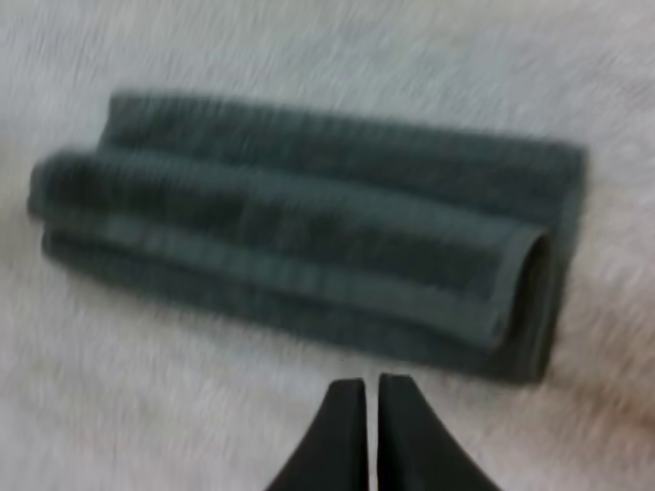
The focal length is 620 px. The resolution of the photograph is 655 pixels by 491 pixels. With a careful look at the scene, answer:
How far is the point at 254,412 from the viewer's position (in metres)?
0.326

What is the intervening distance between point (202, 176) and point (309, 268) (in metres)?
0.085

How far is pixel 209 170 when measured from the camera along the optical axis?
35.2 cm

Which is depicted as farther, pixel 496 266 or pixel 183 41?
pixel 183 41

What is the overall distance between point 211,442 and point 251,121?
176mm

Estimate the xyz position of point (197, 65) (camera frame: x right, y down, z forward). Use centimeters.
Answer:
(-7.6, -10.6, 37.1)

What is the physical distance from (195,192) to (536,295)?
19.0 centimetres

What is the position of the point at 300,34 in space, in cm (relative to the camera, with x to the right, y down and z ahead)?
(-1.5, -11.6, 34.8)

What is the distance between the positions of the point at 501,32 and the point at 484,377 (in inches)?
6.51

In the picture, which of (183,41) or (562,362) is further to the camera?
(183,41)

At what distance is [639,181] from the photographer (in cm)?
27.2

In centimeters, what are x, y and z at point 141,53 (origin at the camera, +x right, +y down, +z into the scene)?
(-11.3, -11.7, 38.8)

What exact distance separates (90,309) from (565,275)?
0.877 feet

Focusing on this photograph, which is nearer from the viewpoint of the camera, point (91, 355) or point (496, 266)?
point (496, 266)

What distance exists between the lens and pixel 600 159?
279mm

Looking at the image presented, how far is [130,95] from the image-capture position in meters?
0.387

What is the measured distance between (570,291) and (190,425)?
20.8 centimetres

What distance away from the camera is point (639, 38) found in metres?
0.281

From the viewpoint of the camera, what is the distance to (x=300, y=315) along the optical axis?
0.322 m

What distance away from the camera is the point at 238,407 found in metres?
0.330

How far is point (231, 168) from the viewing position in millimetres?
349
